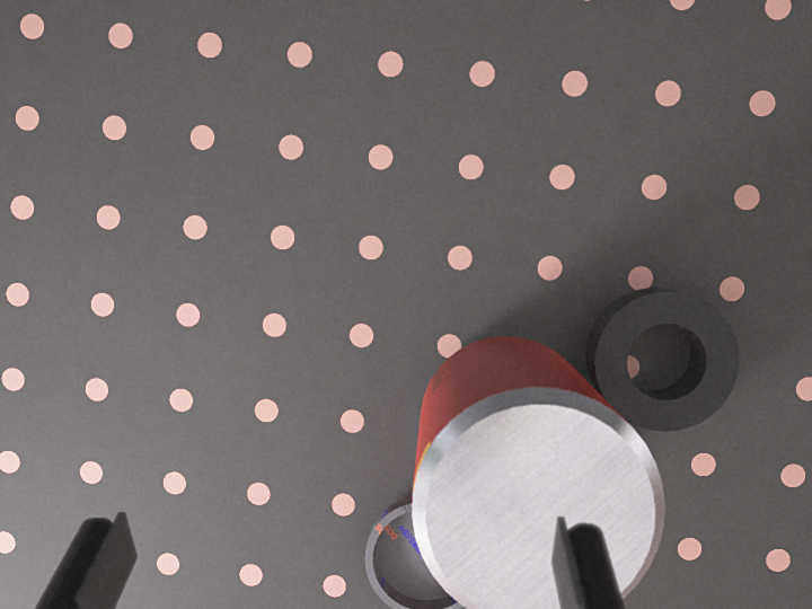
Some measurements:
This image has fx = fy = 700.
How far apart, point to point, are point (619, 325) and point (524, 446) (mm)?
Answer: 106 mm
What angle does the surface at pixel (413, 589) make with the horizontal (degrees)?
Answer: 0 degrees
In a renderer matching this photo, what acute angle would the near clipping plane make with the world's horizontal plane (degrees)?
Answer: 6 degrees
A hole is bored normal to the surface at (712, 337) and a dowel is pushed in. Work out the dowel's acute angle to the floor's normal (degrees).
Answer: 0 degrees
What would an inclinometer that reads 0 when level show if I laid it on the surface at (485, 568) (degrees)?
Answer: 0 degrees
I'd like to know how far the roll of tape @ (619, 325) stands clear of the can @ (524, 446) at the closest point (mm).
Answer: 4 mm
